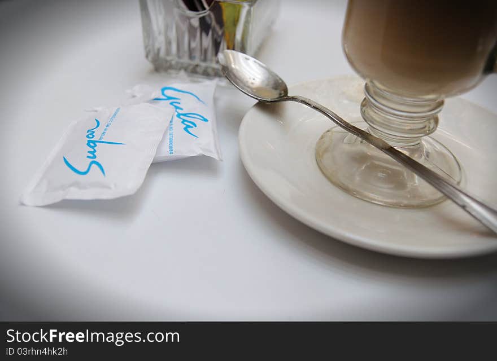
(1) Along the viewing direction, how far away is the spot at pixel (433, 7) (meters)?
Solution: Approximately 0.289 m.
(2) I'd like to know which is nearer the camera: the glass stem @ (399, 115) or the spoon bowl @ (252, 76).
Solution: The nearer one is the glass stem.
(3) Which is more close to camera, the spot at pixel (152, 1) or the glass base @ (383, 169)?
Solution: The glass base @ (383, 169), it seems.
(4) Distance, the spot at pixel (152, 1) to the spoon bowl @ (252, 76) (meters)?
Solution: About 0.077 m.
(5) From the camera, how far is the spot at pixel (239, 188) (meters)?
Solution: I'd say 0.346 m.
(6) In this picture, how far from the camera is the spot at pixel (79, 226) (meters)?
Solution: 0.318 m, roughly.
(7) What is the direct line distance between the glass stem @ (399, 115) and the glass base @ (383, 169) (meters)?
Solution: 0.027 m or so.
